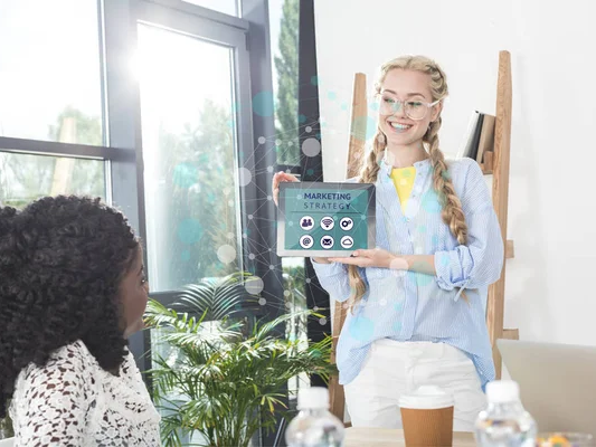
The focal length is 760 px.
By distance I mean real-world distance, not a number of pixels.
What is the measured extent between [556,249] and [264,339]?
4.10ft

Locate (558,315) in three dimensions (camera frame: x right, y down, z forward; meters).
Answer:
(0.99, 0.35, 2.91)

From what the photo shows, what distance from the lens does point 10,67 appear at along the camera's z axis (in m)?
3.03

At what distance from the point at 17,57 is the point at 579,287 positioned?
236cm

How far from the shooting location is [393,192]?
2.16 m

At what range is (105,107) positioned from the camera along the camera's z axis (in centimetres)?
336

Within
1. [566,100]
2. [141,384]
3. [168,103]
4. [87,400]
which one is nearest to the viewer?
[87,400]

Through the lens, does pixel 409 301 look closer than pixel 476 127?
Yes

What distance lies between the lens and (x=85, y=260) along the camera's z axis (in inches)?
52.8

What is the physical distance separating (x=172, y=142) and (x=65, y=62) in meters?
0.59

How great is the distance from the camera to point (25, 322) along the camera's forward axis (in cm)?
129

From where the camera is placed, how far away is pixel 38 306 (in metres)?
1.30

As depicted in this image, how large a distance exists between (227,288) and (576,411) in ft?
7.26

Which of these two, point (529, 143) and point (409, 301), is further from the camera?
point (529, 143)

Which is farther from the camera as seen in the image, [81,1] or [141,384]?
[81,1]

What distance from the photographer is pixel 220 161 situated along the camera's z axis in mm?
3662

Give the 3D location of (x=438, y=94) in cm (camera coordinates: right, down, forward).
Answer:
(40, -36, 216)

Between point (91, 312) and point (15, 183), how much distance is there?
1824 mm

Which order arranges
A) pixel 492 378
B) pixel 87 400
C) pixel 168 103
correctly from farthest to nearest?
1. pixel 168 103
2. pixel 492 378
3. pixel 87 400

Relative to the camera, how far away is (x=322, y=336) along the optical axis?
11.8 feet

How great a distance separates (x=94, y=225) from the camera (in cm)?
137

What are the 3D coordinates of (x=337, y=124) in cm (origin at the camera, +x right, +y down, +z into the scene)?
(19, -47, 366)

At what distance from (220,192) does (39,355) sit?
242 centimetres
